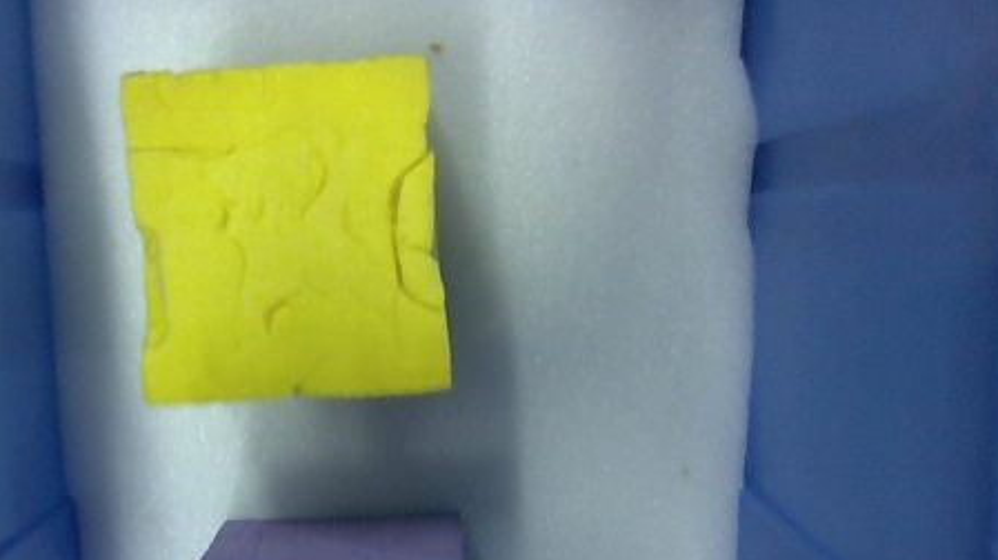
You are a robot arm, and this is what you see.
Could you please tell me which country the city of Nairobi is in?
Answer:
Nairobi is in Kenya.
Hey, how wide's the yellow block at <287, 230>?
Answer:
Around 0.055 m.
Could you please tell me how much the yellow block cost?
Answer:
I'm sorry, but I can't tell the block's price from a photo.
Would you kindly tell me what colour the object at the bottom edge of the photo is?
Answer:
The object at the bottom edge is purple.
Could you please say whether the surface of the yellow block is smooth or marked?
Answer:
Its surface is marked with curved lines and grooves.
